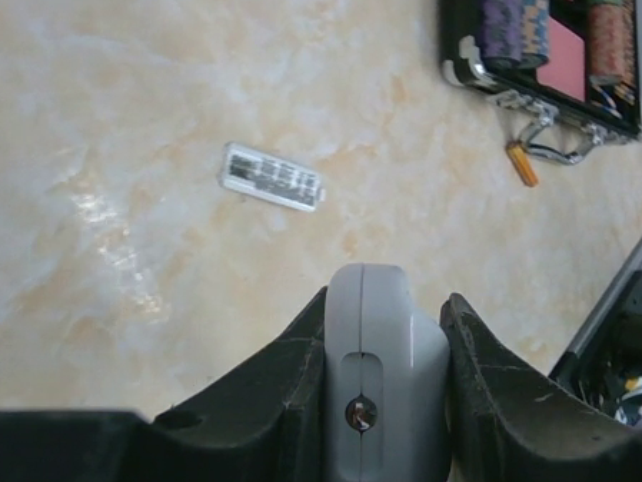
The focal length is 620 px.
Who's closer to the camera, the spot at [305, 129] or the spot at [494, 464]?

The spot at [494, 464]

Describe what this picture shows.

A gripper is held over a shiny, cream marbled surface with a small flat whitish rectangular piece on it and an open case holding stacks of round chips in the corner.

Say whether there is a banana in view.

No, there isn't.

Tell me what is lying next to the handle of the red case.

The case is black, not red, and a small orange object lies next to its handle.

